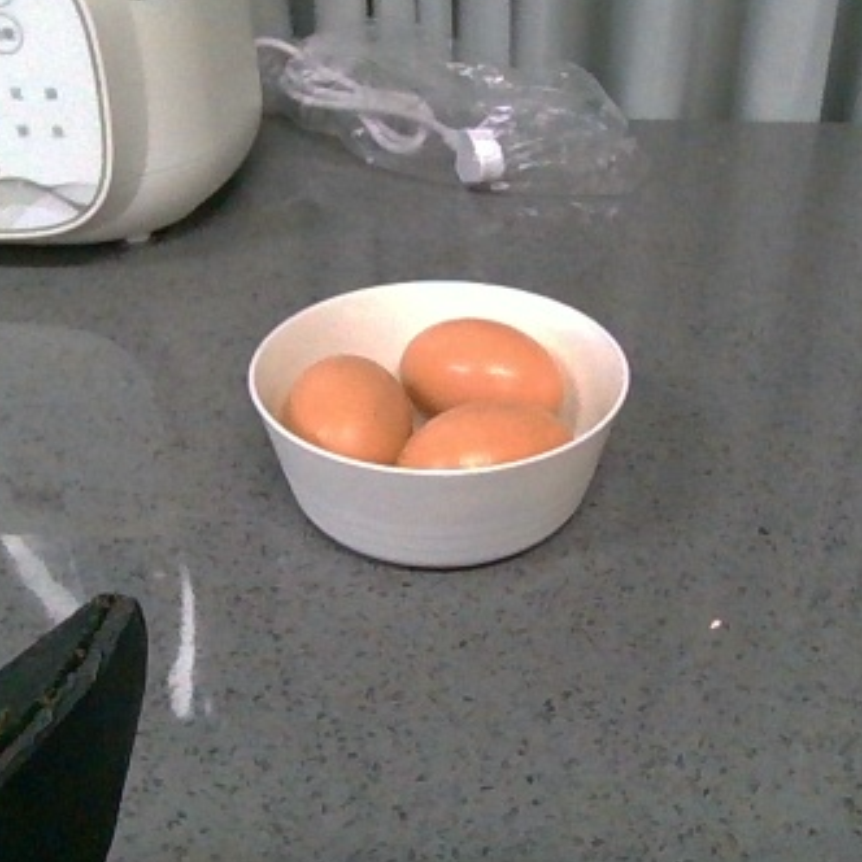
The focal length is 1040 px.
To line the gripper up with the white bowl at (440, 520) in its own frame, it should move 15 mm left and 108 mm down.
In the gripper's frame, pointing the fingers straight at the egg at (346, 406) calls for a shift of 44 mm left and 92 mm down.
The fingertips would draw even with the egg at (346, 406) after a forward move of 196 mm.
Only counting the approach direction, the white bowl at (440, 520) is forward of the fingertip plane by 159 mm.
